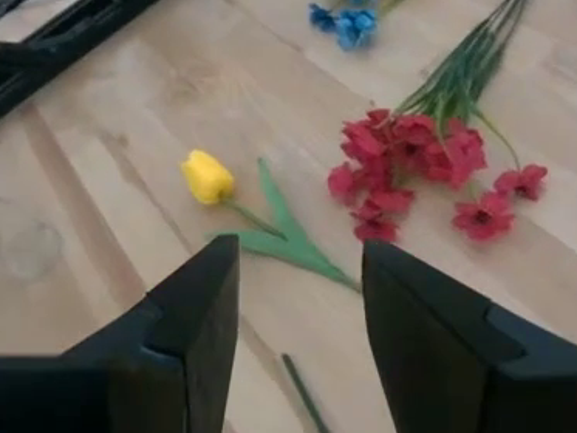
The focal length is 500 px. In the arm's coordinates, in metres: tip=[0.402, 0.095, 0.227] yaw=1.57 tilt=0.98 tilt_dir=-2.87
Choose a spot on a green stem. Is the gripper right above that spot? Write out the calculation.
Green stem: at (231, 203)
Going straight down, the gripper lands at: (419, 401)
Gap right in the picture ~ -0.122 m
Gap up in the picture ~ 0.151 m
Picture right, in the arm's axes = (cos(yaw), sin(yaw)) = (cos(1.57), sin(1.57)) = (0.001, 1.000)
Picture up, in the arm's axes = (-sin(yaw), cos(yaw)) = (-1.000, 0.001)
Move = gap right * picture right + gap up * picture up = -0.122 * (0.001, 1.000) + 0.151 * (-1.000, 0.001) = (-0.151, -0.122) m
New position = tip + move = (0.402, 0.095) + (-0.151, -0.122) = (0.251, -0.027) m
Length of the move = sqrt((-0.151)**2 + (-0.122)**2) = 0.194 m
Lined up (within 0.02 m)? 0.194 >= 0.02, so no
